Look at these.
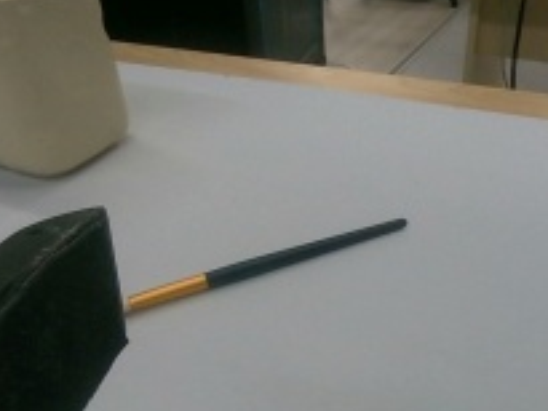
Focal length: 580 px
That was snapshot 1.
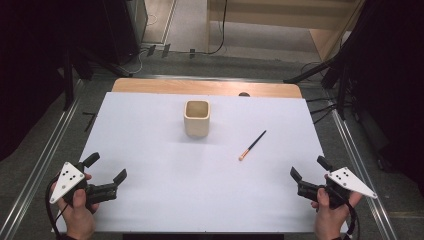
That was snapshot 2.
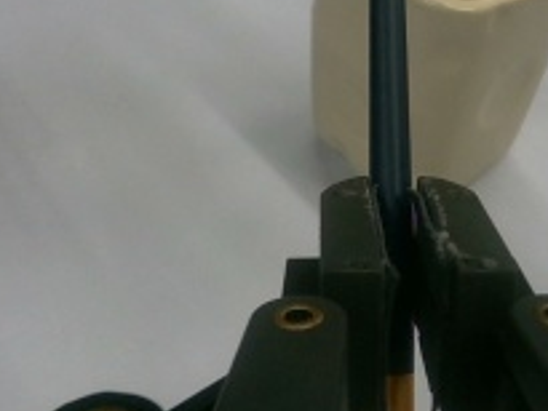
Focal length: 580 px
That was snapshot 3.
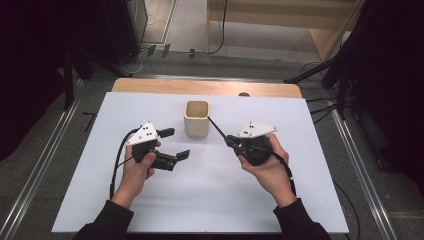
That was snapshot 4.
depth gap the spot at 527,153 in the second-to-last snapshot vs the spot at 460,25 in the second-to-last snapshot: 10.4cm
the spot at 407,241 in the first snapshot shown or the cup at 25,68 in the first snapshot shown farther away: the cup at 25,68 in the first snapshot shown
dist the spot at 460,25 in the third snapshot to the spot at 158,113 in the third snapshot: 17.5cm
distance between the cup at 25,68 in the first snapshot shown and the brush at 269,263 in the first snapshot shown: 17.8cm
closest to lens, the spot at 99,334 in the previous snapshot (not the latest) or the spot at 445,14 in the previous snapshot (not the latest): the spot at 445,14 in the previous snapshot (not the latest)
